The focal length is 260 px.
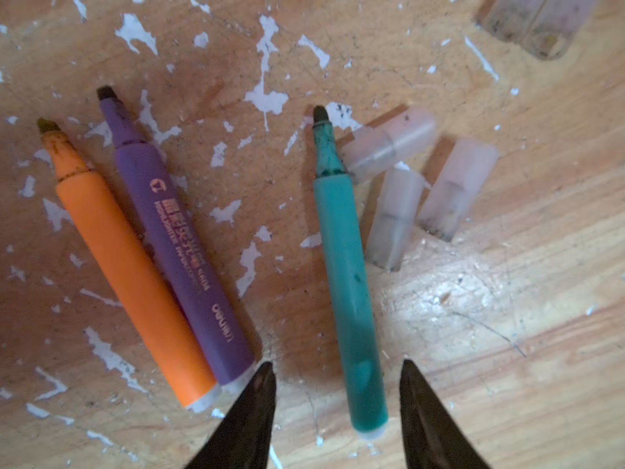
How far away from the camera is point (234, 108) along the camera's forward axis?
0.111 m

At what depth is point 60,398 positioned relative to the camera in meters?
0.132

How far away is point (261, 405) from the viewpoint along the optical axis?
0.278 ft

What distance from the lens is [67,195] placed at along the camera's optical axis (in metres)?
0.107

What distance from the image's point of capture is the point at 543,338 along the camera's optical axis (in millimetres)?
107

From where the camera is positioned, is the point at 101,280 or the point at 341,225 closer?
the point at 341,225

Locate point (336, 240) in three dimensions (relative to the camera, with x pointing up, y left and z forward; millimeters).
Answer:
(-2, -10, 97)

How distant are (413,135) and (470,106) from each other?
0.087 feet

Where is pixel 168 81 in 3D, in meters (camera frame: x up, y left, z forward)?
(0.060, 0.060, 0.113)

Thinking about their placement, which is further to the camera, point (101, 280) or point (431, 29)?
point (101, 280)

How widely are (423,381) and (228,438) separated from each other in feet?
0.186

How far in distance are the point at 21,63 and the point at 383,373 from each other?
0.198m

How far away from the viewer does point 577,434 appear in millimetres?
110

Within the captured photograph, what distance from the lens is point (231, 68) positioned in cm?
11.0

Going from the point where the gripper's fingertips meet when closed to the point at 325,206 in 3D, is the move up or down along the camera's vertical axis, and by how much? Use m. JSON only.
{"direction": "up", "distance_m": 0.058}

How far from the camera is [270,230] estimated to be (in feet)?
0.376

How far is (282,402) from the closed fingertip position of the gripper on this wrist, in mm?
40

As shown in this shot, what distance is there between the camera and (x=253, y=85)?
109mm

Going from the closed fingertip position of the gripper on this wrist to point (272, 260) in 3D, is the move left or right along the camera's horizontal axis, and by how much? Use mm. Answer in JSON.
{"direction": "left", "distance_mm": 23}

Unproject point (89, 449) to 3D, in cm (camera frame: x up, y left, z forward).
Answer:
(-9.3, 10.2, 13.3)

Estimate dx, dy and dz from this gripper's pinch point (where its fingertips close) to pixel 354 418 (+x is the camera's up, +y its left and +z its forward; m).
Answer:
(-0.019, -0.010, 0.008)

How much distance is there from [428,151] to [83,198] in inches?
5.37

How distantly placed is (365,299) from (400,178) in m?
0.046

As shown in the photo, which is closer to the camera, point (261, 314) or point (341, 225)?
point (341, 225)

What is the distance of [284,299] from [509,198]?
10.3 centimetres
